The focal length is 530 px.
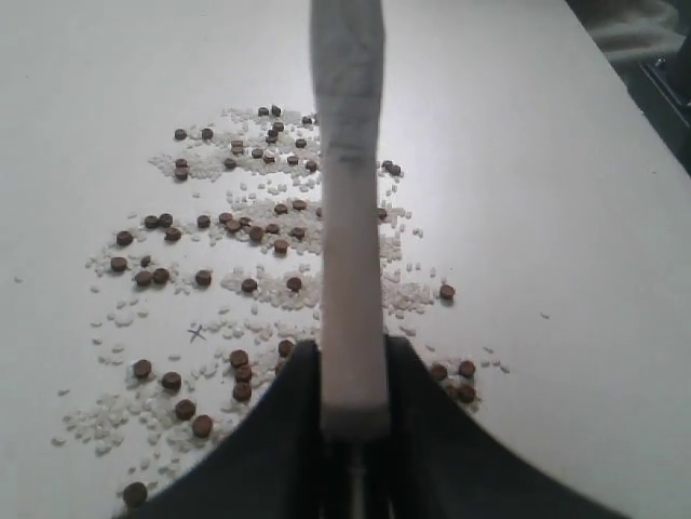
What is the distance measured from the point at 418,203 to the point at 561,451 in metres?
0.16

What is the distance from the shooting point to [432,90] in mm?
453

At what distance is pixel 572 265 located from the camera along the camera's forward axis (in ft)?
1.01

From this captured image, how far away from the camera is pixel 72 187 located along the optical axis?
0.31 meters

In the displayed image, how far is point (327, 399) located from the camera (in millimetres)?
84

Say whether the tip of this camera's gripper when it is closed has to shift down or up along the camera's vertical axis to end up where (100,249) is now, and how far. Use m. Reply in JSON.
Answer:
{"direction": "up", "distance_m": 0.025}

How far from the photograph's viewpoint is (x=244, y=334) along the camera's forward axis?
245 mm

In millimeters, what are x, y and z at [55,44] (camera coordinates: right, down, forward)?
(-230, -152, 430)

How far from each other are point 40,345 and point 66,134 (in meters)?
0.17

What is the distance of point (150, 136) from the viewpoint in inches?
13.85

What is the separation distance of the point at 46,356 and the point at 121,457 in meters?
0.06

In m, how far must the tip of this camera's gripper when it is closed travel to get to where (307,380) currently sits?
0.03

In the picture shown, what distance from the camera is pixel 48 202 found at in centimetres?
29.4

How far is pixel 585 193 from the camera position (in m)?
0.36

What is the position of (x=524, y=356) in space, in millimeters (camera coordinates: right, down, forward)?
(87, 58, 256)

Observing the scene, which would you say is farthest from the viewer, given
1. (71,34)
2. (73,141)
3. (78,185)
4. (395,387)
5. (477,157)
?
(71,34)

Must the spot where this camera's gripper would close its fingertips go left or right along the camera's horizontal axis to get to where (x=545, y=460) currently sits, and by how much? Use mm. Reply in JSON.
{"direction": "right", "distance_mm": 81}

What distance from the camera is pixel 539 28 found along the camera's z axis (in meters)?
0.60

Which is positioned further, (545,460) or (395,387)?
(545,460)

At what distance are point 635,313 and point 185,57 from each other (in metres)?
0.38

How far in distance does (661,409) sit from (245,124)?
29.5cm

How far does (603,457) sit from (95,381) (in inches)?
8.33

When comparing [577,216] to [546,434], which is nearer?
[546,434]

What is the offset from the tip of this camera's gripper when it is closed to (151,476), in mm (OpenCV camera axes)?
(-71, 56, 76)

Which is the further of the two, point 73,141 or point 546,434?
point 73,141

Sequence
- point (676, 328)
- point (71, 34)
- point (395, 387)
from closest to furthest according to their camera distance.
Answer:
1. point (395, 387)
2. point (676, 328)
3. point (71, 34)

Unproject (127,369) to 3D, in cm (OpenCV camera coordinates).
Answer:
(-9.1, 5.7, 22.6)
